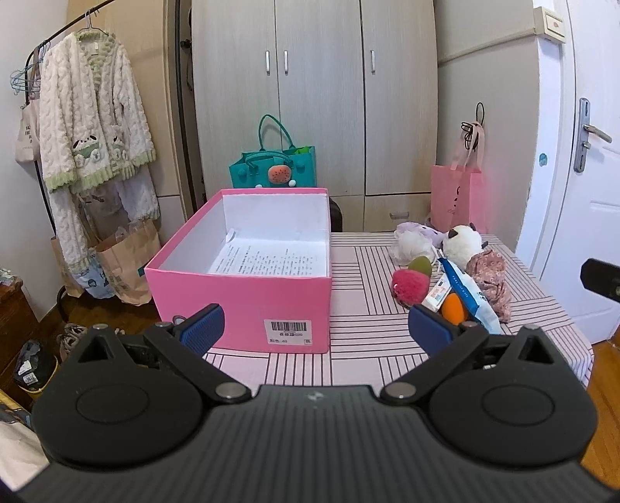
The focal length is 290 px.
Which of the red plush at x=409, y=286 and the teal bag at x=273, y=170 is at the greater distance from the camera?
the teal bag
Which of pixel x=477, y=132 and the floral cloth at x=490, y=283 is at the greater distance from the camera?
pixel x=477, y=132
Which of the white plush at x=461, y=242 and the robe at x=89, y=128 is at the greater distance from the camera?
the robe
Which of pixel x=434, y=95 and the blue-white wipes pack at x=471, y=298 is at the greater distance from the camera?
pixel x=434, y=95
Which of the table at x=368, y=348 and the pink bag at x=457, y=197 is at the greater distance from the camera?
the pink bag
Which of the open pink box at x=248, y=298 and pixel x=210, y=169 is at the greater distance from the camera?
pixel x=210, y=169
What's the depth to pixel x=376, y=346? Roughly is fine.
13 in
